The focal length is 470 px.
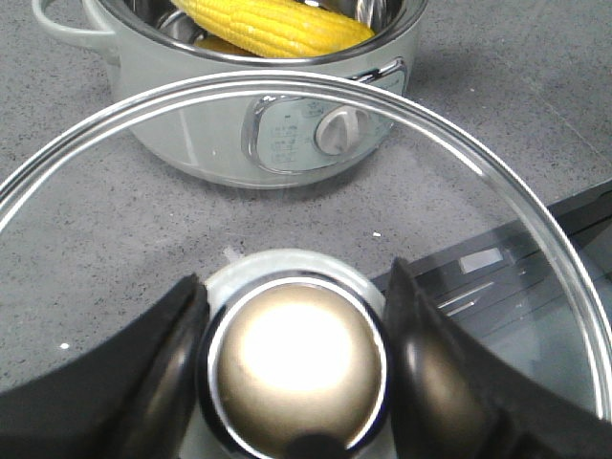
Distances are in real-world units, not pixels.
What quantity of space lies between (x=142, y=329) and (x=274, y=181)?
256 mm

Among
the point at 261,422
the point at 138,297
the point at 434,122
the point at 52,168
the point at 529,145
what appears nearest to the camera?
the point at 261,422

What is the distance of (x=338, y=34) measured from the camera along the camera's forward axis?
0.354 meters

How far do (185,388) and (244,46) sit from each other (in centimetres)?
33.5

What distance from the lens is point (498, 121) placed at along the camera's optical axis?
0.459 meters

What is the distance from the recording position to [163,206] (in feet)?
1.201

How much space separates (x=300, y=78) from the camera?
20.0 centimetres

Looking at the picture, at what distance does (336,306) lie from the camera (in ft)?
0.365

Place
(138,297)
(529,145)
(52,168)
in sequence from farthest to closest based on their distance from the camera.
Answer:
(529,145)
(138,297)
(52,168)

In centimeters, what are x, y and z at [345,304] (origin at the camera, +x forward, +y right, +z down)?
(11.2, 0.9, 2.3)

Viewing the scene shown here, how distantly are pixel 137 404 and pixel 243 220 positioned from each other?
29.3 cm

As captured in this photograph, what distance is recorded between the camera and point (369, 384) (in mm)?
104

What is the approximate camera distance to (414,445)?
0.313 feet

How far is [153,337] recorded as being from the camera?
8.6cm

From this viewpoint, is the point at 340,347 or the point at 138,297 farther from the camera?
the point at 138,297

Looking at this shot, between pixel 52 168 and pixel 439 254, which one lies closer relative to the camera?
pixel 52 168

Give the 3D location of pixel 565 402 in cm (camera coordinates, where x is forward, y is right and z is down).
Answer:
(7.2, 3.9, 2.9)

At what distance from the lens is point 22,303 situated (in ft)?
1.021

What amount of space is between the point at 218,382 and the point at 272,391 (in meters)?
0.012

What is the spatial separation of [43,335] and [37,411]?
0.912 ft

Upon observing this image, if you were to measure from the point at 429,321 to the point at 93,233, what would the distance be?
30.8 cm

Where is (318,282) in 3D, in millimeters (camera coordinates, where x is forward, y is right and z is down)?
(114, 3, 18)

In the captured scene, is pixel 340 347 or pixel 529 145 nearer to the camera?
pixel 340 347
